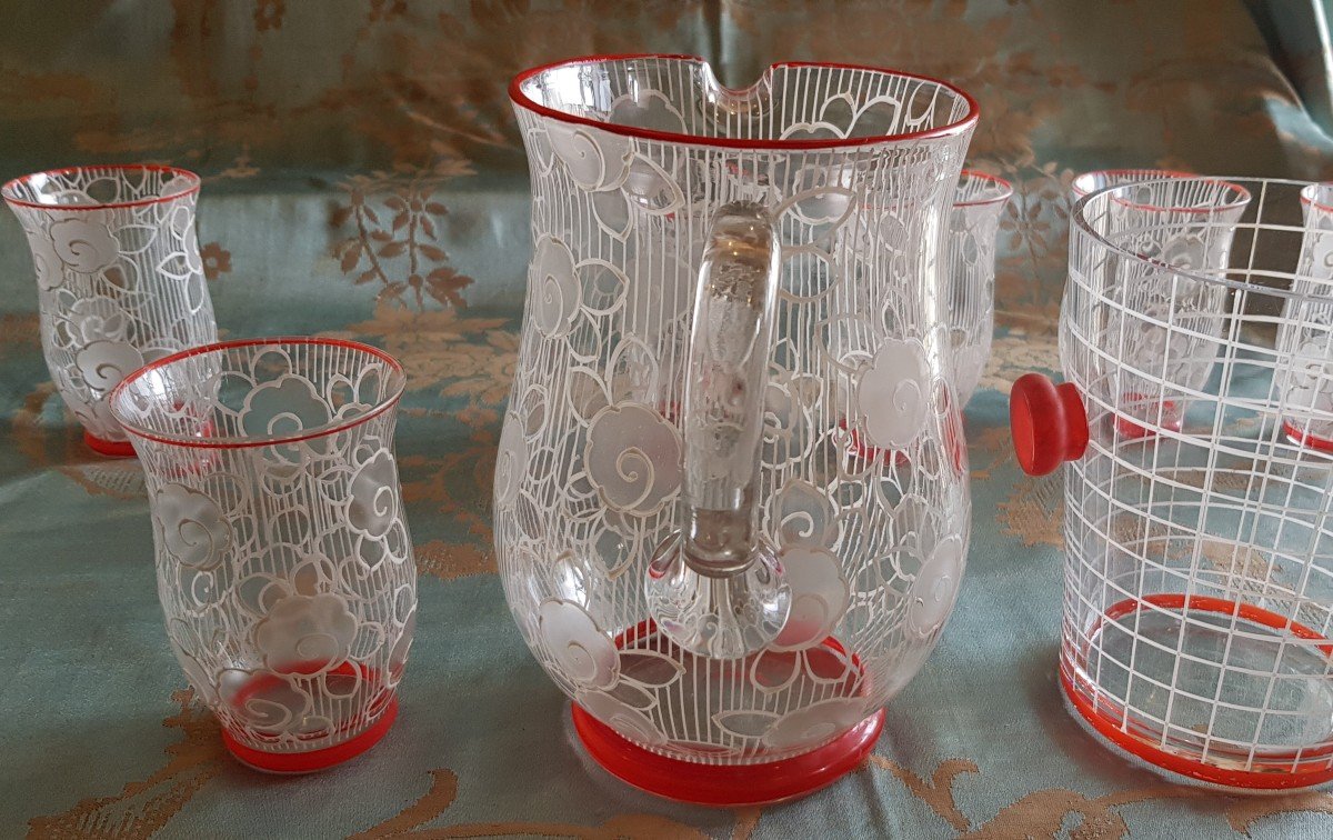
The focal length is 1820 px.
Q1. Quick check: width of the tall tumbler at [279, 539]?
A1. 79 millimeters

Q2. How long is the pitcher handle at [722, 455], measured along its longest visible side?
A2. 119 millimeters

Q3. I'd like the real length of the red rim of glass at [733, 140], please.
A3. 130 millimeters

